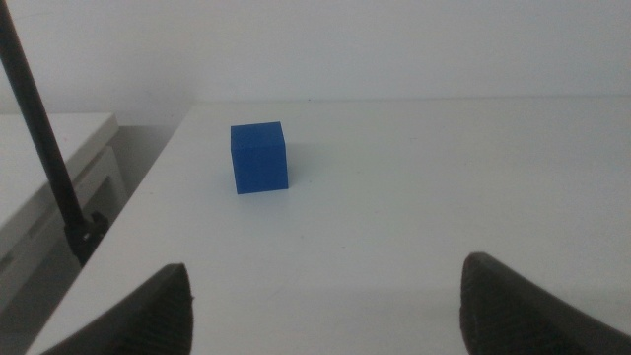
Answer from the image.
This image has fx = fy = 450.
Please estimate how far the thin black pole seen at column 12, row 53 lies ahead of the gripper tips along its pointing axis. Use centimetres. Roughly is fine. 31 centimetres.
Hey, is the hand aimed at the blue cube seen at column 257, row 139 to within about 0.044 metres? Nope.
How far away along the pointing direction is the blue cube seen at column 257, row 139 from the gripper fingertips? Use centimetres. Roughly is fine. 32 centimetres.
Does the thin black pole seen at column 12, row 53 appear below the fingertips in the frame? Nope.
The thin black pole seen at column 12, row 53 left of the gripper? Yep.
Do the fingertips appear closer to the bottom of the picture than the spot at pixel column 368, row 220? Yep.
